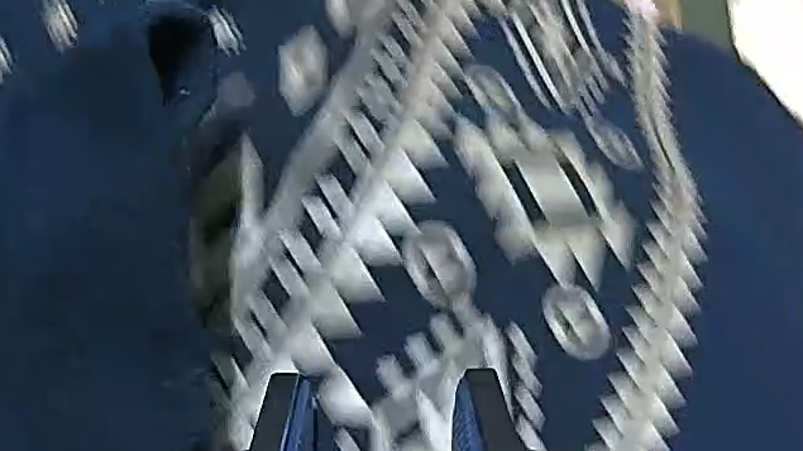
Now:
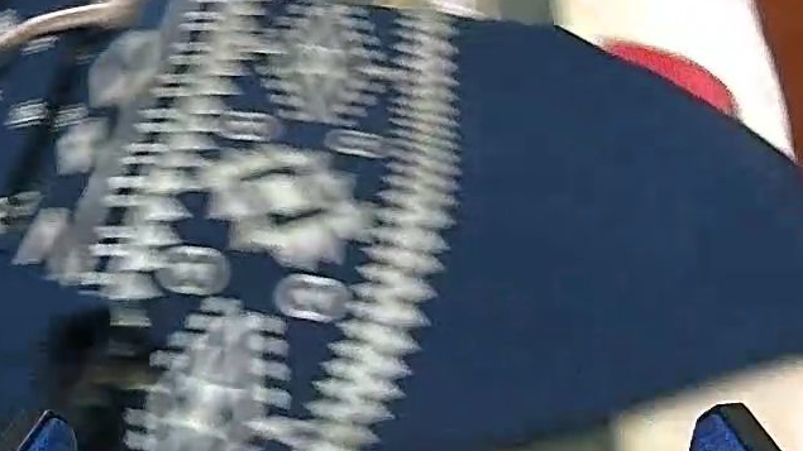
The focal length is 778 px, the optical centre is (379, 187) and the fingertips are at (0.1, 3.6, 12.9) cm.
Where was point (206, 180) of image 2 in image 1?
[456, 147]
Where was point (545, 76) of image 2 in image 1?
[741, 109]
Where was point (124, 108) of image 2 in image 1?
[361, 32]
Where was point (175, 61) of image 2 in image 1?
out of view
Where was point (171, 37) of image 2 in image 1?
out of view
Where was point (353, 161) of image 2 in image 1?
[602, 162]
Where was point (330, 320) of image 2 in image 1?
[603, 352]
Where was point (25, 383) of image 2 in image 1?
[183, 377]
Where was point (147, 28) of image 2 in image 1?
out of view
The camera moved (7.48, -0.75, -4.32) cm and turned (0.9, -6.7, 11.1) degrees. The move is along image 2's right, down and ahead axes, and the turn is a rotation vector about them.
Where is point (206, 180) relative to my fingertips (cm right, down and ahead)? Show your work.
In image 1: (456, 147)
Lens distortion: small
With the camera's turn undone = (456, 147) rotated by (-0.9, 6.7, -11.1) degrees = (540, 135)
Disparity in x = 540 - 206 = 334 px
Pixels from centre = 540 - 379 = 161 px
Depth = (focal length * move right - pixels from centre * move ahead) / disparity = (778 * 7.48 - 161 * (-4.32)) / 334 = (5819.44 - (-695.52)) / 334 = 6514.96 / 334 = 19.5 cm
Right of the camera = (x - centre x) * depth / focal length = (206 - 379) * 19.5 / 778 = -4.3 cm
Down from the camera = (y - centre y) * depth / focal length = (180 - 187) * 19.5 / 778 = -0.2 cm
Offset = (right, down, depth) - fingertips = (-4.3, -0.2, 19.5) - (0.1, 3.6, 12.9) = (-4.4, -3.8, 6.6) cm
Would the fingertips close on that exact spot? no
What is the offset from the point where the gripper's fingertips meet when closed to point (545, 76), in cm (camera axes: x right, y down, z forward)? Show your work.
In image 1: (741, 109)
Lens distortion: too large to triangulate
Estimated depth ~ 24.4 cm
Right of the camera ~ 5.3 cm
Down from the camera ~ -3.6 cm
Offset = (right, down, depth) - fingertips = (5.3, -3.6, 24.4) - (0.1, 3.6, 12.9) = (5.2, -7.2, 11.5) cm
Would the fingertips close on that exact spot? no
